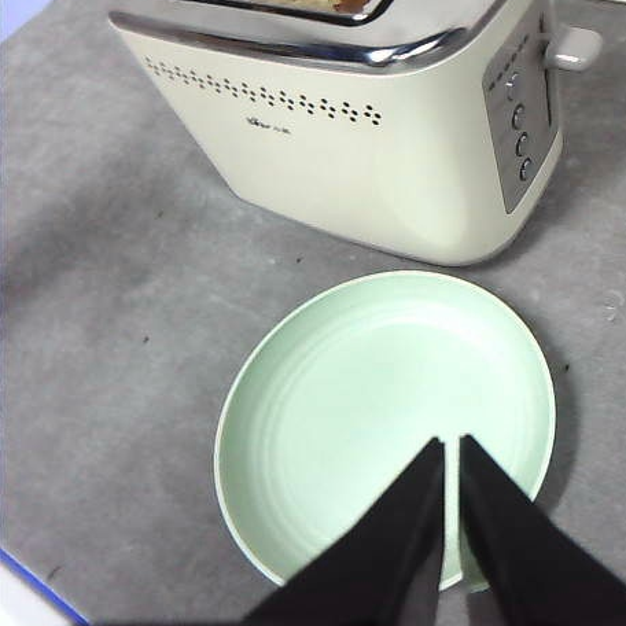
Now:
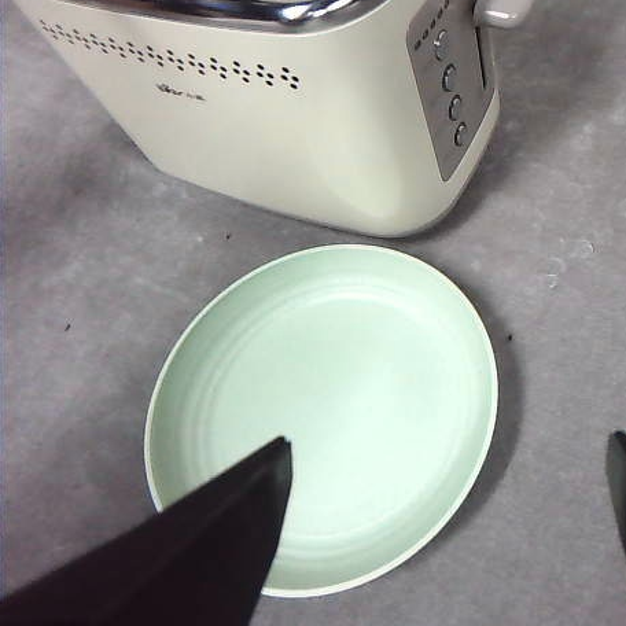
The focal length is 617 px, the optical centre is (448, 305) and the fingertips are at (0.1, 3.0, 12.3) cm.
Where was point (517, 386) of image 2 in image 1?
[573, 416]
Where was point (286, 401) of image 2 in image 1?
[347, 418]
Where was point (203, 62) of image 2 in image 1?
[293, 99]
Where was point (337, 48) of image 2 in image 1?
[417, 88]
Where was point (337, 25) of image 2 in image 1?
[419, 67]
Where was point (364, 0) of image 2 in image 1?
[445, 45]
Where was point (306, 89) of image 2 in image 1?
[386, 126]
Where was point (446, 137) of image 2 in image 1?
[512, 172]
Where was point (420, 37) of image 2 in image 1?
[495, 79]
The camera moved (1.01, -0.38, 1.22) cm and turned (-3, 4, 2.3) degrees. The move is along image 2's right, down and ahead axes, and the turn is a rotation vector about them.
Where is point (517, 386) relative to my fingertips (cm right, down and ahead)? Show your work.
In image 1: (573, 416)
Lens distortion: small
Without the rotation = (573, 416) rotated by (3, -4, -2.3) degrees = (532, 378)
Shift in x = 532 - 517 = 15 px
Pixels from centre = 532 - 448 = 84 px
Depth = (focal length × move right - pixels from centre × move ahead) / shift = (617 × 1.01 - 84 × 1.22) / 15 = (623.17 - 102.48) / 15 = 520.69 / 15 = 34.7 cm
Right of the camera = (x - centre x) × depth / focal length = (517 - 448) × 34.7 / 617 = 3.9 cm
Down from the camera = (y - centre y) × depth / focal length = (386 - 305) × 34.7 / 617 = 4.6 cm
From the fingertips = (right, down, depth) - fingertips = (3.9, 4.6, 34.7) - (0.1, 3.0, 12.3) = (3.8, 1.6, 22.4) cm
Between the fingers? no
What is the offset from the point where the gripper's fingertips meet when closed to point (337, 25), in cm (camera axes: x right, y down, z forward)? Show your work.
In image 1: (419, 67)
Lens distortion: small
Without the rotation = (419, 67) rotated by (3, -4, -2.3) degrees = (364, 30)
Shift in x = 364 - 337 = 27 px
Pixels from centre = 364 - 448 = -84 px
Depth = (focal length × move right - pixels from centre × move ahead) / shift = (617 × 1.01 - (-84) × 1.22) / 27 = (623.17 - (-102.48)) / 27 = 725.65 / 27 = 26.9 cm
Right of the camera = (x - centre x) × depth / focal length = (337 - 448) × 26.9 / 617 = -4.8 cm
Down from the camera = (y - centre y) × depth / focal length = (25 - 305) × 26.9 / 617 = -12.2 cm
From the fingertips = (right, down, depth) - fingertips = (-4.8, -12.2, 26.9) - (0.1, 3.0, 12.3) = (-4.9, -15.2, 14.6) cm
Between the fingers? no
